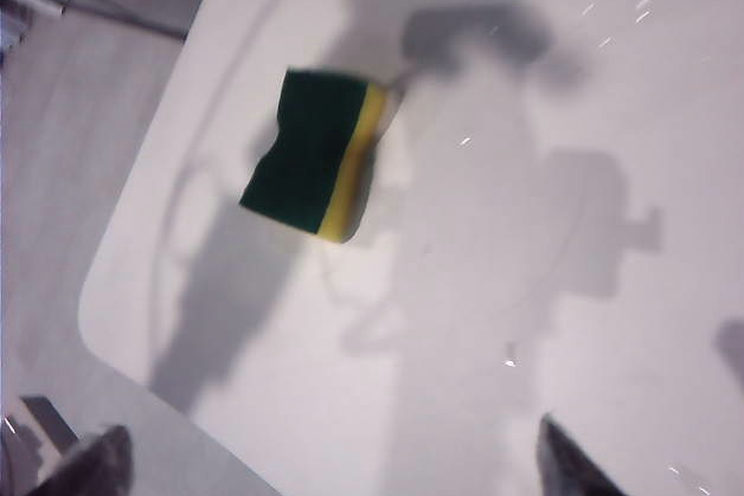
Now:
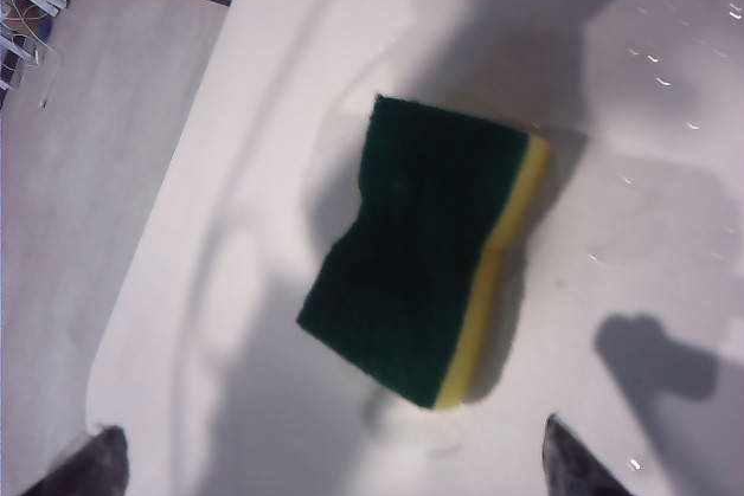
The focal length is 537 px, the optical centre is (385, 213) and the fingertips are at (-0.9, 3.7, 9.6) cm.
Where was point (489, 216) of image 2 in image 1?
[350, 129]
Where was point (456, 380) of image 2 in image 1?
[333, 221]
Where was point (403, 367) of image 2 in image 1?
[300, 215]
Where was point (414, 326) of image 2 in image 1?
[307, 192]
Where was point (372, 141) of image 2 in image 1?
[284, 93]
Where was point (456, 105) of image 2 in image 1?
[335, 73]
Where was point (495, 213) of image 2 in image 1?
[353, 128]
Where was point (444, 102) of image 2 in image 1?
[328, 72]
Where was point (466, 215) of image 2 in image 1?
[337, 130]
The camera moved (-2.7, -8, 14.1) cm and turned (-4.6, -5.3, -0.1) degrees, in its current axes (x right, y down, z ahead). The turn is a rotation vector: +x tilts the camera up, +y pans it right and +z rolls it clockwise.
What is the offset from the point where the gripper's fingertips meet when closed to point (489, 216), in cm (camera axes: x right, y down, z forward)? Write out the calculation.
Same point in image 1: (350, 129)
Lens distortion: small
Without the rotation = (350, 129) rotated by (4.6, 5.3, 0.1) degrees = (400, 84)
Parallax in y = 84 - 216 = -132 px
Pixels from centre = 84 - 213 = -129 px
Depth = (focal length × move down - pixels from centre × move ahead) / parallax = (537 × (-8) - (-129) × 14.1) / (-132) = (-4296 - (-1818.9)) / (-132) = -2477.1 / (-132) = 18.8 cm
Right of the camera = (x - centre x) × depth / focal length = (489 - 385) × 18.8 / 537 = 3.6 cm
Down from the camera = (y - centre y) × depth / focal length = (216 - 213) × 18.8 / 537 = 0.1 cm
Offset = (right, down, depth) - fingertips = (3.6, 0.1, 18.8) - (-0.9, 3.7, 9.6) = (4.5, -3.6, 9.2) cm
If I closed now, would that point be between the fingertips? no
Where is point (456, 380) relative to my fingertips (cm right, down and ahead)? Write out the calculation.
Same point in image 1: (333, 221)
Lens distortion: small
Without the rotation = (333, 221) rotated by (4.6, 5.3, 0.1) degrees = (383, 178)
Parallax in y = 178 - 380 = -202 px
Pixels from centre = 178 - 213 = -35 px
Depth = (focal length × move down - pixels from centre × move ahead) / parallax = (537 × (-8) - (-35) × 14.1) / (-202) = (-4296 - (-493.5)) / (-202) = -3802.5 / (-202) = 18.8 cm
Right of the camera = (x - centre x) × depth / focal length = (456 - 385) × 18.8 / 537 = 2.5 cm
Down from the camera = (y - centre y) × depth / focal length = (380 - 213) × 18.8 / 537 = 5.8 cm
Offset = (right, down, depth) - fingertips = (2.5, 5.8, 18.8) - (-0.9, 3.7, 9.6) = (3.4, 2.1, 9.2) cm
If I closed now, would that point be between the fingertips? no
